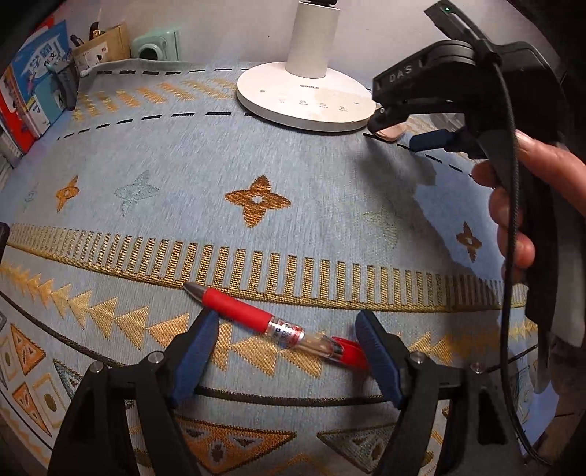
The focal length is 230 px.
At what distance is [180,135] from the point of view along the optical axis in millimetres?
170

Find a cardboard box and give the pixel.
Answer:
[103,44]

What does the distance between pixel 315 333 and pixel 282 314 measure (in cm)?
2.1

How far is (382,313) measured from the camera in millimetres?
132

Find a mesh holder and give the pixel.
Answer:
[68,81]

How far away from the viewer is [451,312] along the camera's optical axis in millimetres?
139

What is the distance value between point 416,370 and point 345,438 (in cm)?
7.8

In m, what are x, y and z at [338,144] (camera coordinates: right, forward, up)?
(0.045, 0.186, 0.096)

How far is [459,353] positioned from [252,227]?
0.185 metres

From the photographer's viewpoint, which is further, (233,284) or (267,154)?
(267,154)

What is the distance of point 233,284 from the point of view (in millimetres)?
127

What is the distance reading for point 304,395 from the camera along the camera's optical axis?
10.8 cm

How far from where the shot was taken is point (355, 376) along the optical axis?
115 millimetres

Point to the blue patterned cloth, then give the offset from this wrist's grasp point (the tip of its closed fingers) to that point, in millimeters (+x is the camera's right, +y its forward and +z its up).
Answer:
(293, 205), offset (4, 23, 65)

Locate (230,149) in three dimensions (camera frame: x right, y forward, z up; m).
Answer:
(-0.047, 0.168, 0.082)

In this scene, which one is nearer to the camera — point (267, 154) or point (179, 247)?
point (179, 247)

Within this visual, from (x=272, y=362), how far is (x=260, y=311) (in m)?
0.030

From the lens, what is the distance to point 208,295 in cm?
11.5

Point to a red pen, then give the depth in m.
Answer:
(256, 317), 0.112 m

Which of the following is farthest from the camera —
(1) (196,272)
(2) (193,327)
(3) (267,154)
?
(3) (267,154)

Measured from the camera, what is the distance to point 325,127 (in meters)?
0.180
